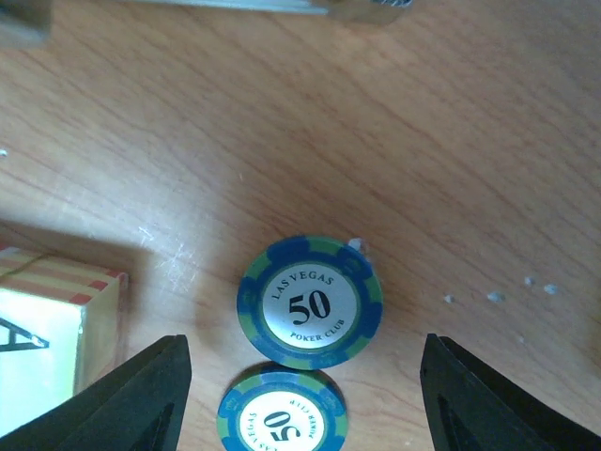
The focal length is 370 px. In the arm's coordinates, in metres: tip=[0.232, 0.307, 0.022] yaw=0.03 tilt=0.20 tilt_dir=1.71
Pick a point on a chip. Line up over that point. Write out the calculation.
Chip: at (310, 295)
Spot straight below the gripper: (305, 337)
Offset right in the image ~ 0.001 m
Offset up in the image ~ 0.013 m
Image right, in the arm's axes = (cos(yaw), sin(yaw)) = (cos(0.03), sin(0.03)) = (1.000, 0.030)
Image up, in the arm's axes = (-sin(yaw), cos(yaw)) = (-0.030, 1.000)
Move = offset right * image right + offset up * image up = 0.001 * (1.000, 0.030) + 0.013 * (-0.030, 1.000) = (0.001, 0.013) m
New position = tip + move = (0.232, 0.307) + (0.001, 0.013) = (0.233, 0.320) m
Length of the move = sqrt(0.001**2 + 0.013**2) = 0.013 m
Already lined up (within 0.02 m)? 0.013 < 0.02, so yes
